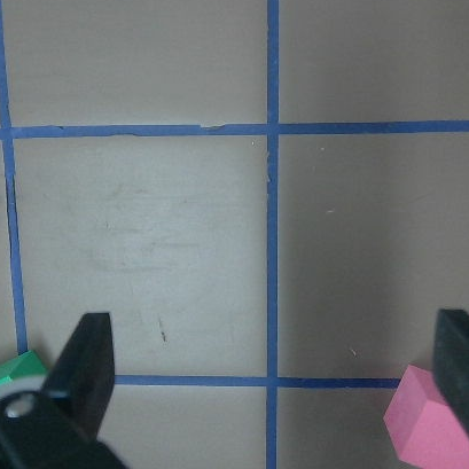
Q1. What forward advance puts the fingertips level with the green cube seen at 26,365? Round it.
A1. It's 31 cm.

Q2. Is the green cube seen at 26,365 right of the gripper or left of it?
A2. Left, no doubt.

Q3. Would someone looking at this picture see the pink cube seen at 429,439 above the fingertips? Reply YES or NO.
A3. NO.

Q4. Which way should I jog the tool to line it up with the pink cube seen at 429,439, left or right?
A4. Should be right.

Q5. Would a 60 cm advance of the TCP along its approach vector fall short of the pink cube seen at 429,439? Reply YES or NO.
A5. NO

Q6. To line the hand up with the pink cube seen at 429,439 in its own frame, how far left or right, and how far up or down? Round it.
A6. It's 14 cm right and 22 cm down.

